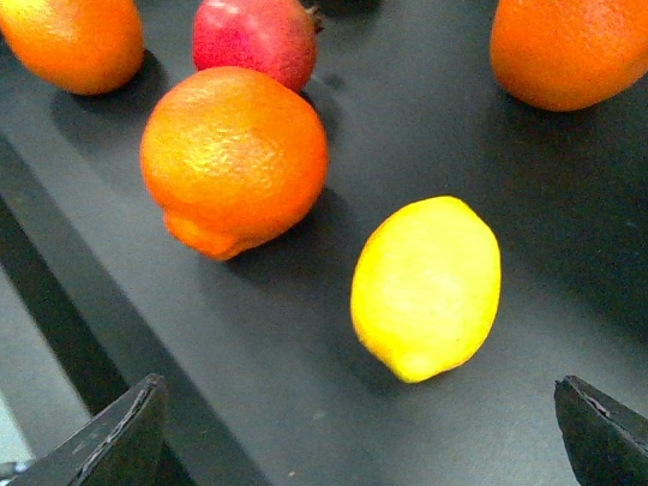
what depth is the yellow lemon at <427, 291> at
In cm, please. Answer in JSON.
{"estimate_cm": 19.3}

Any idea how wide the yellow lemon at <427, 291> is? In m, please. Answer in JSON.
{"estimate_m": 0.077}

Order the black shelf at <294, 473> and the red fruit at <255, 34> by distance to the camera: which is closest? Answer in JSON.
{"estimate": "black shelf"}

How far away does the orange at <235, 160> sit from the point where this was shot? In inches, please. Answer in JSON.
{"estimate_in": 8.5}

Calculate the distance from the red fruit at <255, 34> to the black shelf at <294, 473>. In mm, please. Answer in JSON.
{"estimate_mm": 250}

